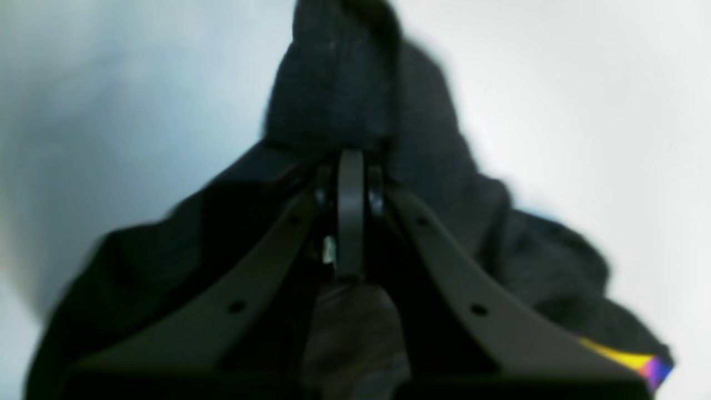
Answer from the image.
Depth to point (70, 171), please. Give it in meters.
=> Estimated at 0.156 meters.
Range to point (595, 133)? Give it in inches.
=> 6.2 inches.
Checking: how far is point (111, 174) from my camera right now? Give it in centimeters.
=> I'd say 15.6 centimeters.
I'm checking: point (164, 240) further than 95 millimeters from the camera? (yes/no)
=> yes
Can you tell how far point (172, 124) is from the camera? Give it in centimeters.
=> Its depth is about 15.5 centimeters.
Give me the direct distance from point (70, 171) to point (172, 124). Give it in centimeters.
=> Just about 5.9 centimeters.
